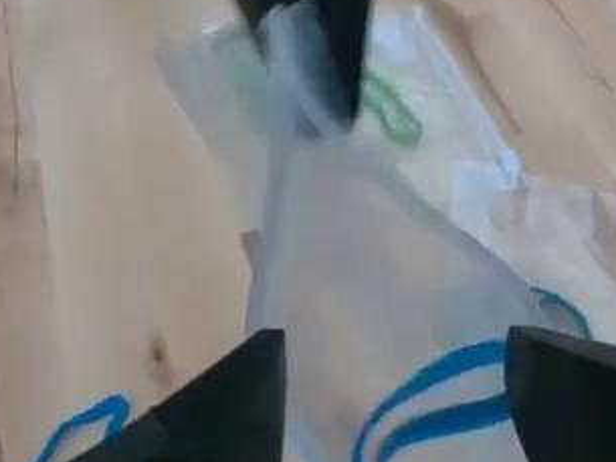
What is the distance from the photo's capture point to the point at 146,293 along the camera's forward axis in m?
0.308

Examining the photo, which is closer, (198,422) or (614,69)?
(198,422)

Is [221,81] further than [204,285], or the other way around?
[221,81]

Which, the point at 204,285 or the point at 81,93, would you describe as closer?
the point at 204,285

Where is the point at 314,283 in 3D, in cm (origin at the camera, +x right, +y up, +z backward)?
(0.3, -2.5, -31.5)

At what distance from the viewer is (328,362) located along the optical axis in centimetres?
29.5

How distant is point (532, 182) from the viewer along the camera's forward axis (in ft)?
1.193

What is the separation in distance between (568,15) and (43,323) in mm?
392

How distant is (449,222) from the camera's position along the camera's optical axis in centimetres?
34.3

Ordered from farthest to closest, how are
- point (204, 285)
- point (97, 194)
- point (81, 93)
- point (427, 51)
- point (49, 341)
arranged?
point (427, 51) > point (81, 93) > point (97, 194) > point (204, 285) > point (49, 341)

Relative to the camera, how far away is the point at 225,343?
297mm

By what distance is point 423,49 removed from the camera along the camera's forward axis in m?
0.419

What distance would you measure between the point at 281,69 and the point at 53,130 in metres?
0.296

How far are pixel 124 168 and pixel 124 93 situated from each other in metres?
0.055

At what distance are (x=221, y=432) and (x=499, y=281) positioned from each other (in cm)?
27.4

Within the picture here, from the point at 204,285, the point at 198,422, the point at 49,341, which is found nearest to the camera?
the point at 198,422

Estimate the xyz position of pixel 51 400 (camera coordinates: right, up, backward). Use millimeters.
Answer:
(-107, -71, -277)

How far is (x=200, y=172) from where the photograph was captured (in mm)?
350

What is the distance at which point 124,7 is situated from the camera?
0.420m

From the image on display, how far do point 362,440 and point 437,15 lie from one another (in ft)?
0.967

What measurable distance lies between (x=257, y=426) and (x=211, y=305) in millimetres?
225

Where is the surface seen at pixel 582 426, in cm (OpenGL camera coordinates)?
(3.3, -2.4, -7.7)

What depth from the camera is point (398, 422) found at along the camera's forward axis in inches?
11.10
